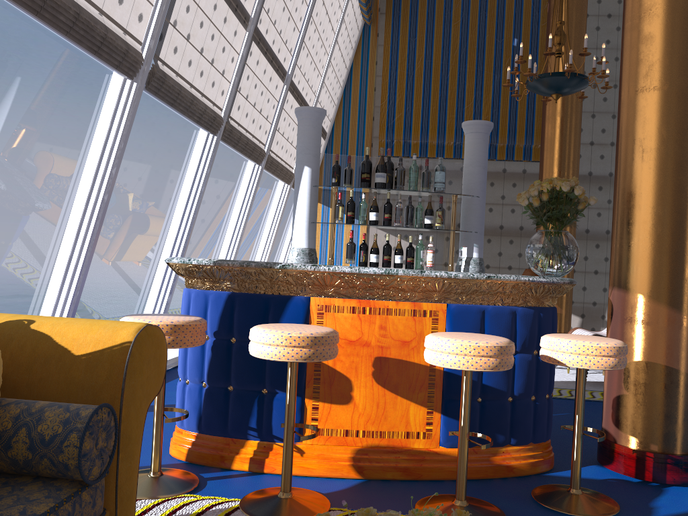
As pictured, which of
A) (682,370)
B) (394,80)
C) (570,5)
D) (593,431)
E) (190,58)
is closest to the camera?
(593,431)

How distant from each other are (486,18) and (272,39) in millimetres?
4777

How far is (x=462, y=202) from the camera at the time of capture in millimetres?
4476

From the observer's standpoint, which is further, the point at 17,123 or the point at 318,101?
the point at 17,123

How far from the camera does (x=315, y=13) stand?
7.03 metres

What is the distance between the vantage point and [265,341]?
2.45m

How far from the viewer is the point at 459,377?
3060 millimetres

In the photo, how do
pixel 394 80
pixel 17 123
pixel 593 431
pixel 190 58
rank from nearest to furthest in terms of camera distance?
pixel 593 431 → pixel 190 58 → pixel 394 80 → pixel 17 123

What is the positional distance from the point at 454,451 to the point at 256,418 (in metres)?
1.03

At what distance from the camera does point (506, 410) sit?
3.13 m

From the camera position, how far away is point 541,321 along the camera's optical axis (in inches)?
127

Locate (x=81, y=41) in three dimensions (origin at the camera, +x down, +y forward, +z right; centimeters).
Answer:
(-117, 313, -145)

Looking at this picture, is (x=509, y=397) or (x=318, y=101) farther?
(x=318, y=101)

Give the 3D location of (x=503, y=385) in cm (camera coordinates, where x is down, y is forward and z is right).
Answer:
(63, 312, 77)

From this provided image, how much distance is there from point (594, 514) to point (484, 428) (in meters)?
0.64

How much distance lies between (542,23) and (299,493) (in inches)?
344

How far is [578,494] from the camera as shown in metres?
2.81

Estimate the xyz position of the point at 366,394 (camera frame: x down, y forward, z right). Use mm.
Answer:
(657, 3017, 49)

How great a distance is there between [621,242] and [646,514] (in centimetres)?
141

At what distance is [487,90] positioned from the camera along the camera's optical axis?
30.7ft

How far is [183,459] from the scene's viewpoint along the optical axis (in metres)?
3.11

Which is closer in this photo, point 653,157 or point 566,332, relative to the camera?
point 653,157

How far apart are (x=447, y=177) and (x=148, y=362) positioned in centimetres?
303
